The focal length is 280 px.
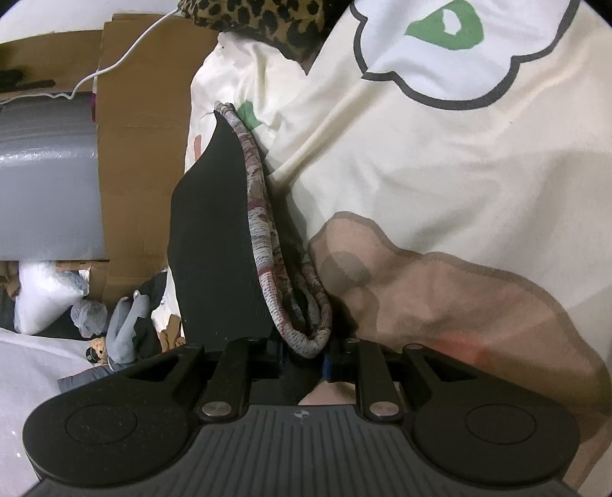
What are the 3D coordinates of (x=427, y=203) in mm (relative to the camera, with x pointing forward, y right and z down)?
(96, 45, -20)

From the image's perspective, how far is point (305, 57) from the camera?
147 mm

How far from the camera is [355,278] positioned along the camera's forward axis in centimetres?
12.6

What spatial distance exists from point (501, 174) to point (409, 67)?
61 millimetres

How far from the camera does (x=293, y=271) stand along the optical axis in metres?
0.151

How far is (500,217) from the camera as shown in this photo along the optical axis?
0.072m

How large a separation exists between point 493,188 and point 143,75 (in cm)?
54.2

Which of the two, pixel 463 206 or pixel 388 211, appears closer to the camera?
pixel 463 206

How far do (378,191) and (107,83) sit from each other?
529 millimetres

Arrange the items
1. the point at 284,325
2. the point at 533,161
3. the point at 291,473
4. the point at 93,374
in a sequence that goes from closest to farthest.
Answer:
the point at 291,473
the point at 533,161
the point at 284,325
the point at 93,374

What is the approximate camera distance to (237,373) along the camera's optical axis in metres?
0.073

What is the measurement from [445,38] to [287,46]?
105mm

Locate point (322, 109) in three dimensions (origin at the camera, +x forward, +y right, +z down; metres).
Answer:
(0.141, 0.011, -0.081)

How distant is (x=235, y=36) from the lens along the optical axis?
0.780 feet

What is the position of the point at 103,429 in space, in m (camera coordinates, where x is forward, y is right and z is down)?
(0.041, -0.042, 0.036)

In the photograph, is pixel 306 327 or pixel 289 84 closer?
pixel 306 327

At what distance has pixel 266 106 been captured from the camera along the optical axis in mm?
199

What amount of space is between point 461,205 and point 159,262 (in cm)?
97.5

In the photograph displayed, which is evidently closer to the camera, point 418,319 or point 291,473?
point 291,473

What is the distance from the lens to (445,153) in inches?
3.47

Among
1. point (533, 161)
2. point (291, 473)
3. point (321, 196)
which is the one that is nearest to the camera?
point (291, 473)

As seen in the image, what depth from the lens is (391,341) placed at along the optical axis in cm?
10.8

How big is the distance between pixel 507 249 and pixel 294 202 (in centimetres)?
12.6
